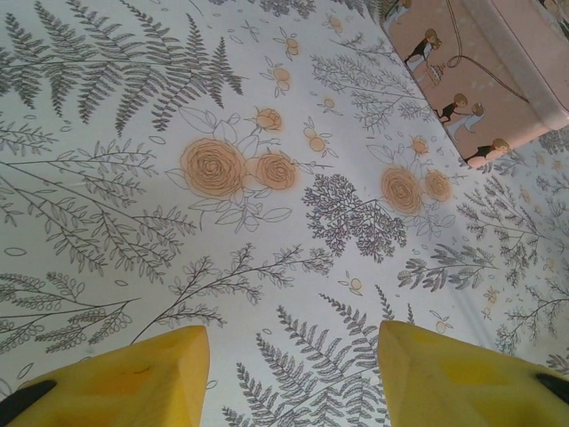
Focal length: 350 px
Depth check: which is nearer the camera, the point at (312, 359) or the point at (524, 330)? the point at (312, 359)
Which one is more distant from the lens: the point at (553, 304) or the point at (50, 222)? the point at (553, 304)
So how far away from us is the point at (112, 217) in this picture? Give it in inches. Roughly is fine. about 7 inches
How far is the point at (108, 157) from me, looking through this camera? Give it in inches. Roughly is fine. about 7 inches
How far is the point at (108, 157) away from the point at (312, 359)? Give it in inches. Roughly is fine. about 6 inches
Estimate the camera's range to the point at (218, 134). Give it in inches. Roughly is fine. about 9 inches
Kindly provide the distance between the point at (50, 222) and the point at (112, 217). Give it in inches. Roughly is fine. about 1 inch
If you stretched a string from the point at (524, 330) straight to the point at (553, 304), how long would it be? Give it in inches. Roughly is fine. about 2 inches
